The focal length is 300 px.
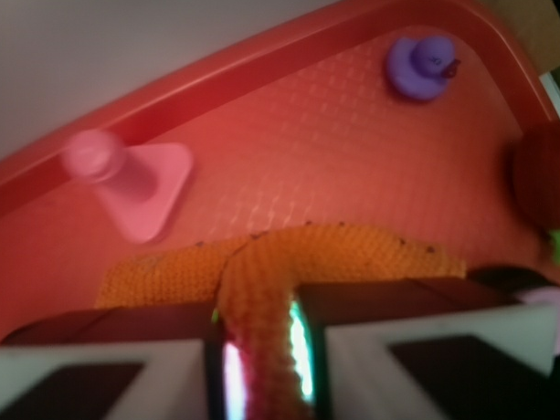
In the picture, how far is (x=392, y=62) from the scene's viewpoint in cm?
15.2

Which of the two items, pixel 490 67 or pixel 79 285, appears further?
pixel 490 67

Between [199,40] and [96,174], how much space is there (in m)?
0.078

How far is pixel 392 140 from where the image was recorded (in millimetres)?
158

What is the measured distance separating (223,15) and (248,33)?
16 millimetres

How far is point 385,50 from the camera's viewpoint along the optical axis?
163mm

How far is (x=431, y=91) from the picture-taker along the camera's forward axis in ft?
0.489

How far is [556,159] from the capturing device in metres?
0.128

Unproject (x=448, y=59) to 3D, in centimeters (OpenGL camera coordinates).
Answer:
(7.8, 6.9, -13.7)

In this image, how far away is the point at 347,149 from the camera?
15.6 cm

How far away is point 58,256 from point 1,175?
0.148ft

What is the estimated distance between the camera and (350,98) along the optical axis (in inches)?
6.23

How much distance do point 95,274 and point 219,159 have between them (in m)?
0.082

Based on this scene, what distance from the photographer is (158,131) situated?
0.474ft

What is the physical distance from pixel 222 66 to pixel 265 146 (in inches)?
1.65

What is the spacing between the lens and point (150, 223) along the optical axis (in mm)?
135

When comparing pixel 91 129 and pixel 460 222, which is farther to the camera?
pixel 460 222

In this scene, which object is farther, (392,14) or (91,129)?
(392,14)

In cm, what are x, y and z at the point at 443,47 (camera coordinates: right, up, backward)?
(7.5, 7.5, -13.6)

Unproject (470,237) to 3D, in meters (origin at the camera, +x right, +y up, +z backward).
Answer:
(0.100, -0.014, -0.157)

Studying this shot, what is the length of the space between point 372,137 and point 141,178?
113 millimetres
